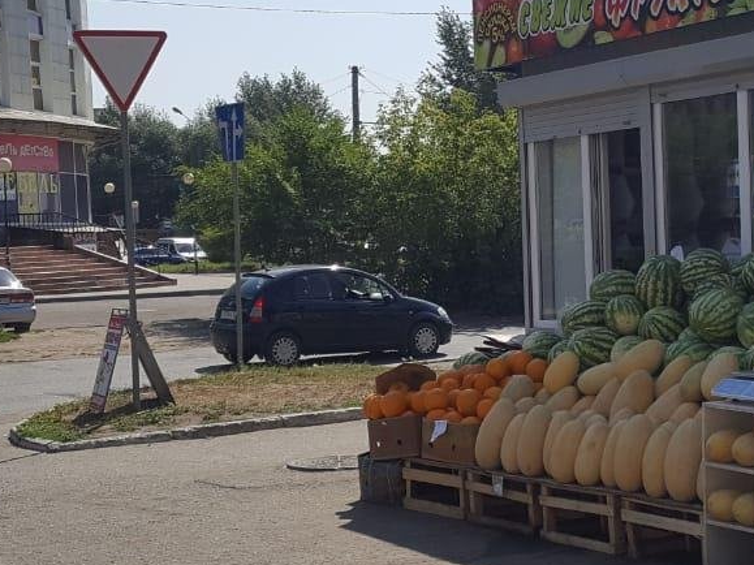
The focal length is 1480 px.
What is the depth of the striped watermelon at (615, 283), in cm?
1167.2
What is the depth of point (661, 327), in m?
10.75
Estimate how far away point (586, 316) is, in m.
11.38
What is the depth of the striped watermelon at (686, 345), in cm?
1019.5
